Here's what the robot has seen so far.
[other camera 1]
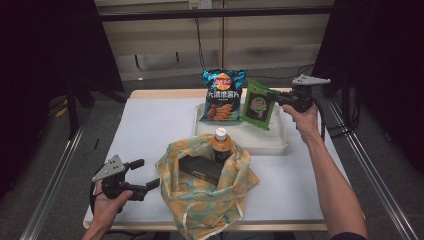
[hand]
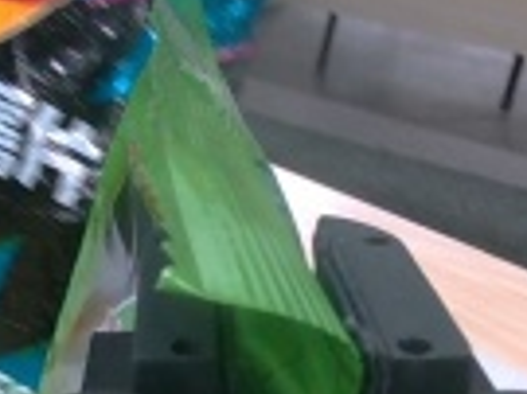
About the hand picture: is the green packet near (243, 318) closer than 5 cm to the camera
No
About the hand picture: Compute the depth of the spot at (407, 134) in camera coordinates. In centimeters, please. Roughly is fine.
176 cm, roughly.
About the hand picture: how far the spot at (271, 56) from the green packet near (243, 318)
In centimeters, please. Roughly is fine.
I get 201 cm.
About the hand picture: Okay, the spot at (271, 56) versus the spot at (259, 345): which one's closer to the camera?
The spot at (259, 345) sits closer.
